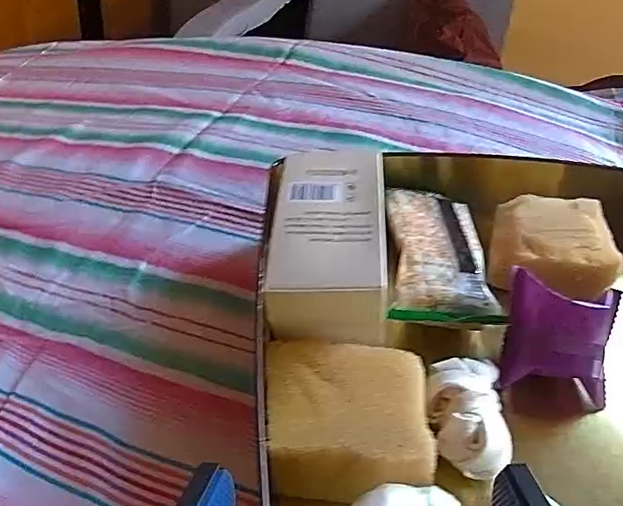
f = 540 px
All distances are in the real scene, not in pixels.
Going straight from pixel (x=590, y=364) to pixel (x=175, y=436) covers 0.185 m.
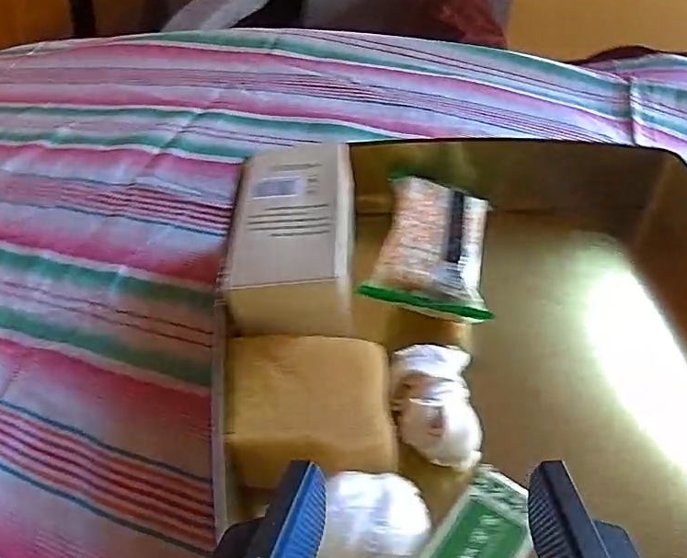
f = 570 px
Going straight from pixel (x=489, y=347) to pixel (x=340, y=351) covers 0.085 m.
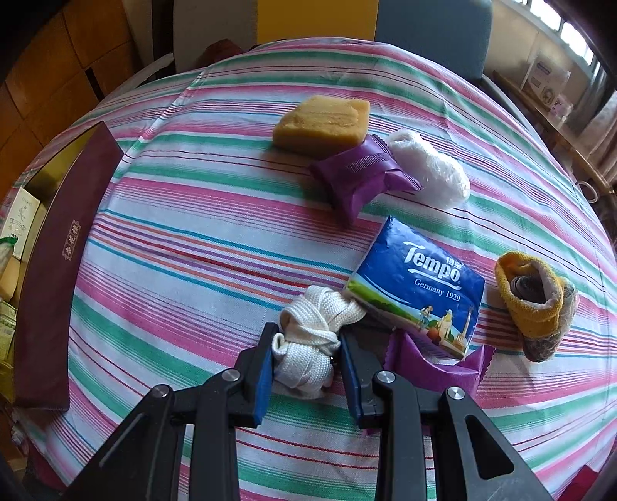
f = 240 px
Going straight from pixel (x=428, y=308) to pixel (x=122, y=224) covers 0.217 m.
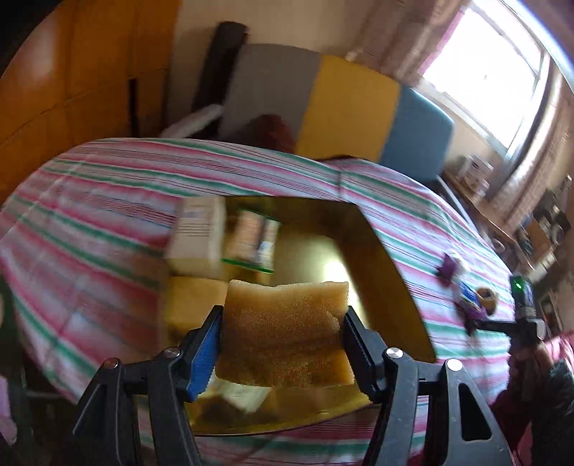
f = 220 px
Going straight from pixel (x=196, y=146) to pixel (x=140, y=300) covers 0.396 m.
